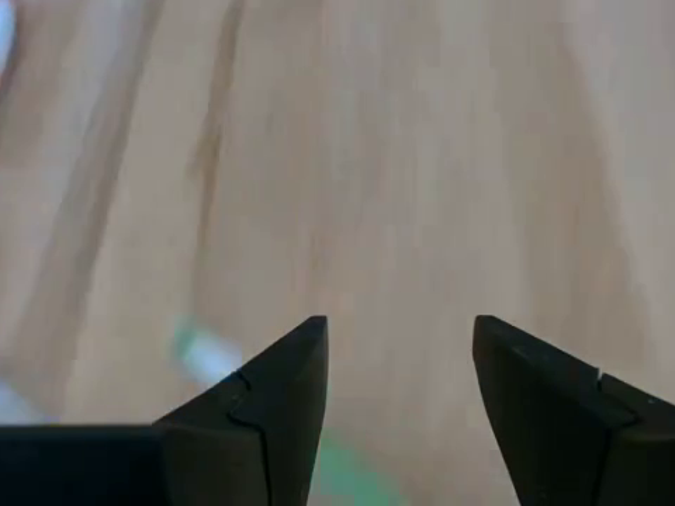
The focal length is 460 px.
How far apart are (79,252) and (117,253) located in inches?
0.68

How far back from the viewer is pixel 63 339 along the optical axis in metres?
0.190

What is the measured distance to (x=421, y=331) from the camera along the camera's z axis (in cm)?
18.5

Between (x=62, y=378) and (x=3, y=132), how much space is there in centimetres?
13.6

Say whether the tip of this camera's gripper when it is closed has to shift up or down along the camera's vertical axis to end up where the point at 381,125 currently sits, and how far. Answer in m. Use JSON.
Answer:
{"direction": "up", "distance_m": 0.083}

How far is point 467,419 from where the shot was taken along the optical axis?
17.0 centimetres

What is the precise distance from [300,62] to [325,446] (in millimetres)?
192

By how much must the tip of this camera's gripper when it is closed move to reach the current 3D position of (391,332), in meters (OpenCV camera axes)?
(0.007, 0.013, 0.077)

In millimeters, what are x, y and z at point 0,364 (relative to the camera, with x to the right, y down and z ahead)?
(-135, 45, 187)

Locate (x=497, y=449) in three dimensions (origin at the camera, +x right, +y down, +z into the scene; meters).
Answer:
(0.060, 0.073, 0.166)

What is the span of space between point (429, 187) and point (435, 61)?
8.1 cm

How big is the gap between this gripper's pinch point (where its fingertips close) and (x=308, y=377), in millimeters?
34

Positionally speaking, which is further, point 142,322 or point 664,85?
point 664,85

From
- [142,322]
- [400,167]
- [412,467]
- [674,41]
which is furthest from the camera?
[674,41]

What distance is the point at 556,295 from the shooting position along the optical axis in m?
0.189

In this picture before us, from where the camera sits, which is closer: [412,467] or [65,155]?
[412,467]

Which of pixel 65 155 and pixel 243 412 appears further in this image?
pixel 65 155

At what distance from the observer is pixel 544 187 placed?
0.210 meters

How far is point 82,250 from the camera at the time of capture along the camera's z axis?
20.6 cm

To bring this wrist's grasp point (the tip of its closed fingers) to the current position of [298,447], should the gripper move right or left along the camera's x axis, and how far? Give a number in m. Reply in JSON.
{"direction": "left", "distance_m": 0.022}

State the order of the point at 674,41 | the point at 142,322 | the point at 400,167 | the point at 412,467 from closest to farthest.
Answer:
the point at 412,467
the point at 142,322
the point at 400,167
the point at 674,41

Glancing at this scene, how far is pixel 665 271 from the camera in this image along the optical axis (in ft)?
0.625

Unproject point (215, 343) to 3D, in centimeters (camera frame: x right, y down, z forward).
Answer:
(-4.9, 3.7, 18.7)

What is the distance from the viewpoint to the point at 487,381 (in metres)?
0.096

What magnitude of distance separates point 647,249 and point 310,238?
0.150 m

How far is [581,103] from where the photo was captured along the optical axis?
22.9 cm

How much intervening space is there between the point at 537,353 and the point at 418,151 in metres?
0.156
